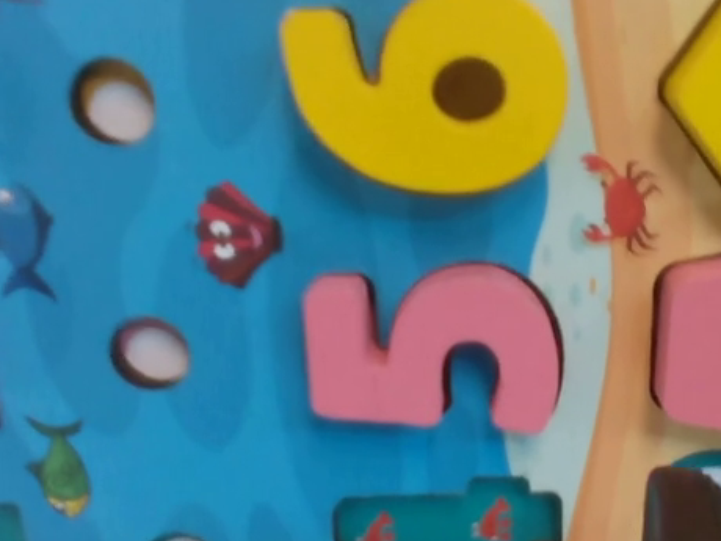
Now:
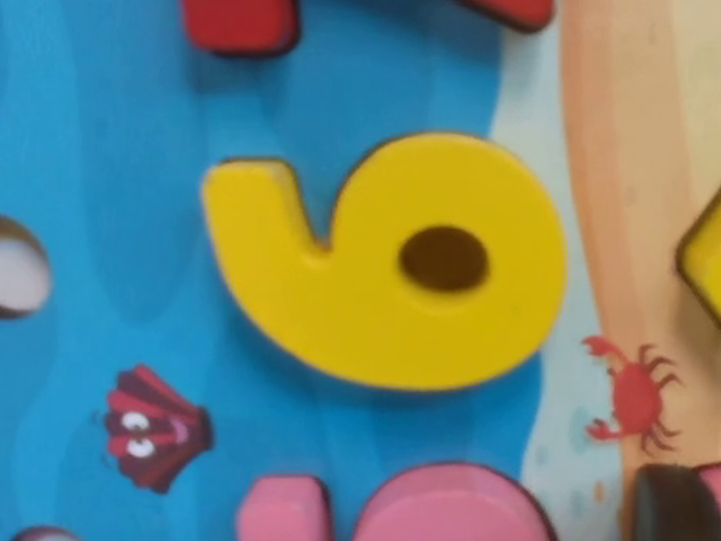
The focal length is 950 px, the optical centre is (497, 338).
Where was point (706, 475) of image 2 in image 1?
[680, 268]
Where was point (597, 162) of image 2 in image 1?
[593, 5]
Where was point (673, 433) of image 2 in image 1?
[653, 235]
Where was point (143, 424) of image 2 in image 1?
[226, 231]
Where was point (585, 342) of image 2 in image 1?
[583, 160]
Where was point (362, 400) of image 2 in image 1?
[402, 210]
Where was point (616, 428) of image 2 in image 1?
[607, 232]
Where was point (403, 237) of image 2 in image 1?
[438, 66]
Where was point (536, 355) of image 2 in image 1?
[543, 168]
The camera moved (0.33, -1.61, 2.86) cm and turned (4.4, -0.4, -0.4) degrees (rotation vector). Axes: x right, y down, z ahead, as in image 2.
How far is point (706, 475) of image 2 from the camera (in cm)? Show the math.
Match in image 1: (680, 268)
Lens distortion: small
Without the rotation = (680, 268) rotated by (-4.4, 0.4, 0.4) degrees = (687, 342)
Parallax in y = 342 - 475 = -133 px
Pixels from centre = 342 - 338 = 4 px
Depth = (focal length * move down - pixels from centre * move ahead) / parallax = (950 * (-1.61) - 4 * 2.86) / (-133) = (-1529.5 - 11.44) / (-133) = -1540.94 / (-133) = 11.6 cm
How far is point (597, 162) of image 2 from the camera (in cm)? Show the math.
Match in image 1: (593, 5)
Lens distortion: small
Without the rotation = (593, 5) rotated by (-4.4, 0.4, 0.4) degrees = (599, 85)
Parallax in y = 85 - 162 = -77 px
Pixels from centre = 85 - 338 = -253 px
Depth = (focal length * move down - pixels from centre * move ahead) / parallax = (950 * (-1.61) - (-253) * 2.86) / (-77) = (-1529.5 - (-723.58)) / (-77) = -805.92 / (-77) = 10.5 cm
